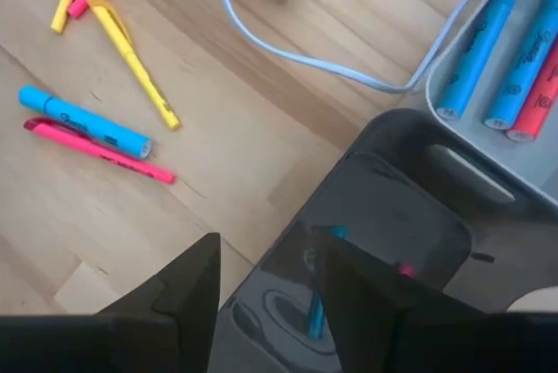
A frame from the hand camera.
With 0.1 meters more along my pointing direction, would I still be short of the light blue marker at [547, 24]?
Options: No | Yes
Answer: Yes
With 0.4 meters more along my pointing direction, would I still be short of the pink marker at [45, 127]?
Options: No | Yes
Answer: No
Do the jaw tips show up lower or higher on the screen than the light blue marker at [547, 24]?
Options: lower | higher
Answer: lower
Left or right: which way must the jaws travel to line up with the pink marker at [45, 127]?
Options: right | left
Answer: left
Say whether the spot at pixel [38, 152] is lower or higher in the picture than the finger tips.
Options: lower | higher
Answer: higher
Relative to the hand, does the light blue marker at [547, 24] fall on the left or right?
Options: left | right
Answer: right
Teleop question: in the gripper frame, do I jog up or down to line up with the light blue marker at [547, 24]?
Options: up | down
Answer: up
